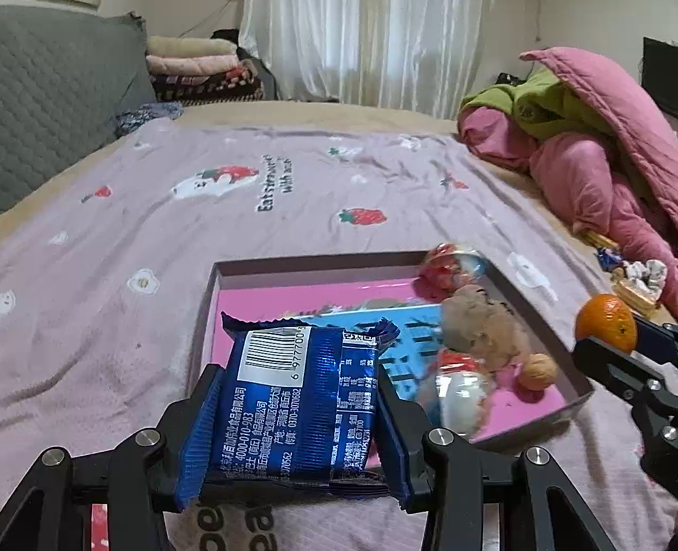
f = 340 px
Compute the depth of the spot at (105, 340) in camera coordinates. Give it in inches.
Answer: Around 9.5 in.
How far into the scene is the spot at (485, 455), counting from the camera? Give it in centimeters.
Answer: Around 7.4 cm.
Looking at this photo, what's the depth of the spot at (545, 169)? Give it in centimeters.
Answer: Around 67.7 cm.
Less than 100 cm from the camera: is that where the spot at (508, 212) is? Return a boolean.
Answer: True
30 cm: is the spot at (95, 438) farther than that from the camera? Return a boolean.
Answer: False
